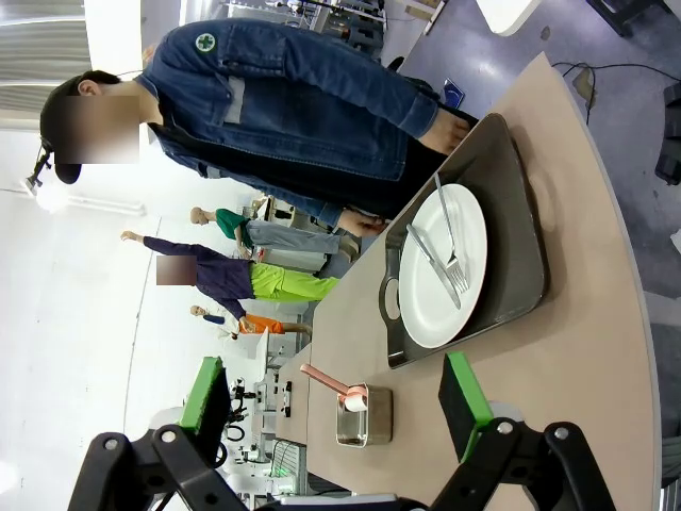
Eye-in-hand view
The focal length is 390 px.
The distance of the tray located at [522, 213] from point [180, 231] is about five hundred forty-three centimetres.
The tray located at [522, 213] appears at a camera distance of forty-four centimetres.
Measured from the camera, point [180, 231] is five hundred twenty-two centimetres away.
